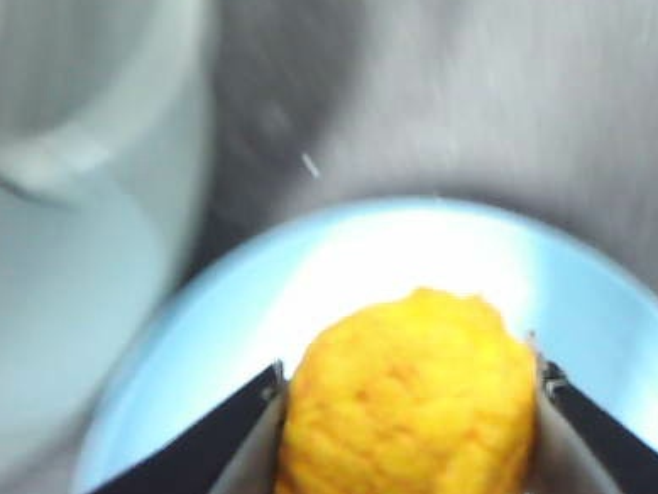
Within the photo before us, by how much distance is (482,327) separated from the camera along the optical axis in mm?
115

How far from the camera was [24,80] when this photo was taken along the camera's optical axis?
0.152 meters

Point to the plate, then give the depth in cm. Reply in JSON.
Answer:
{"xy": [647, 386], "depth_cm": 22.5}

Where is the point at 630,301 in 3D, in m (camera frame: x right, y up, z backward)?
(0.089, -0.016, -0.219)

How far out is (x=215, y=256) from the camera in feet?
0.880

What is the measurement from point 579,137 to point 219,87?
12.8 cm

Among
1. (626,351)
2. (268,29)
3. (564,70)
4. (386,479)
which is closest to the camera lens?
(386,479)

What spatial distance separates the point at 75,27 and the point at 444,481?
118 millimetres

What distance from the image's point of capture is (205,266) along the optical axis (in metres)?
0.268

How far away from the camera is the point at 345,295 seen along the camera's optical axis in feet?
0.811

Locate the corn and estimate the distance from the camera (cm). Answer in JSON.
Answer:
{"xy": [401, 455], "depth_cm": 10.1}

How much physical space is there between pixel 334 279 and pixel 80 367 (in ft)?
0.255

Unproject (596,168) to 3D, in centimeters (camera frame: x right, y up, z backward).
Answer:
(8.9, 2.6, -24.6)

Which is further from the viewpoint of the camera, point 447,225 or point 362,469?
point 447,225

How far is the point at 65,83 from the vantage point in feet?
0.523

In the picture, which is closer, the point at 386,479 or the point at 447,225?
the point at 386,479

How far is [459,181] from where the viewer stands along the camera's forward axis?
254 millimetres

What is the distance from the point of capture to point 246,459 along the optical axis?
0.102 metres

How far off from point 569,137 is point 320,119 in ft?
0.282
